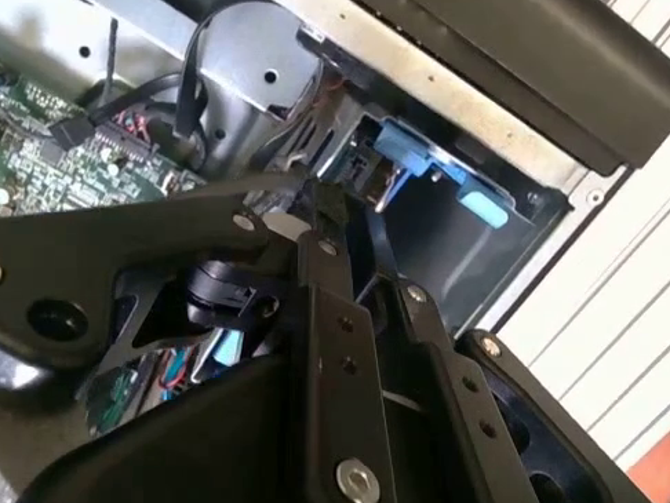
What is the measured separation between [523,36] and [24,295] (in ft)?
0.433

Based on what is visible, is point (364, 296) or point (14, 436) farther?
point (364, 296)

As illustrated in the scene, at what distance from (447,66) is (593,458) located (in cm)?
10.0

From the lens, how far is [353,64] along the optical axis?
0.549 feet

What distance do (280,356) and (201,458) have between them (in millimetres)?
26

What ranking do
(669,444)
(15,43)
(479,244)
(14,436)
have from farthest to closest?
(669,444)
(15,43)
(479,244)
(14,436)

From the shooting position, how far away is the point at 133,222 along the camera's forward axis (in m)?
0.091

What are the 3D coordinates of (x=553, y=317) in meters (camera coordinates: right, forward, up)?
(0.149, 0.376, -0.045)

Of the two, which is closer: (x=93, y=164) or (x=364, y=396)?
(x=364, y=396)

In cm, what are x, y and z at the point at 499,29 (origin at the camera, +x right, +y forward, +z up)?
(4.3, 14.1, 5.8)

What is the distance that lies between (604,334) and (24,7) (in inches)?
16.06

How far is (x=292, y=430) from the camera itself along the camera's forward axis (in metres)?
0.071

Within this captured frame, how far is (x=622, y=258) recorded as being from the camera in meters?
0.361

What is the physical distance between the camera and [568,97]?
149mm

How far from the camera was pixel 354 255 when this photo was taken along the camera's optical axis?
5.37 inches

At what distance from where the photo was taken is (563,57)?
0.479 feet

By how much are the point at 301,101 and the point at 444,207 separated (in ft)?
0.278

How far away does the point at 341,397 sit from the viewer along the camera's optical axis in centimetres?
7.5

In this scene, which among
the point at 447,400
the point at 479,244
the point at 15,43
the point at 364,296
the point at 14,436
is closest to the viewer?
the point at 14,436

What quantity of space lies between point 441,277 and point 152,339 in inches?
5.67

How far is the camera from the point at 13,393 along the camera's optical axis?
0.064 m

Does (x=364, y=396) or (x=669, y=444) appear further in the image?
(x=669, y=444)

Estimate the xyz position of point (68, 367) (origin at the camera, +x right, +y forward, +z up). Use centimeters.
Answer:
(-3.1, 6.3, -1.4)
